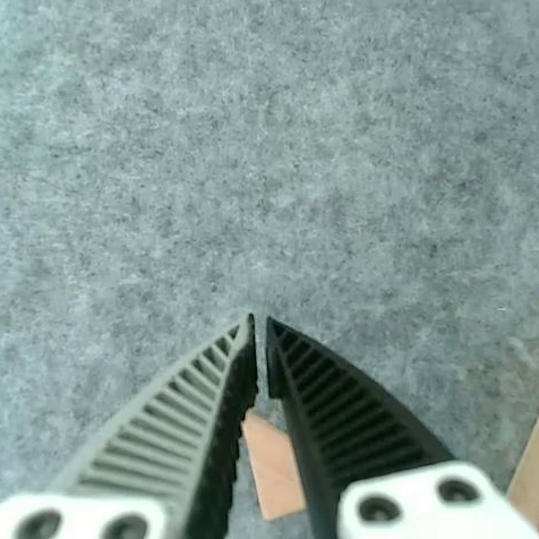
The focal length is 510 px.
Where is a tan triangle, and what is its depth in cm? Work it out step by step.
Location: (280, 490)
Edges: (263, 420), (285, 515)
Apparent size = √((285 - 263)² + (515 - 420)²) = 98 px
True size ≈ 2.9 cm
Depth = focal length · true size / apparent size = 510 · 2.9 / 98 = 15.1 cm
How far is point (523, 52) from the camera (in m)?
0.19
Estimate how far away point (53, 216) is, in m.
0.16
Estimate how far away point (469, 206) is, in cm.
18.3
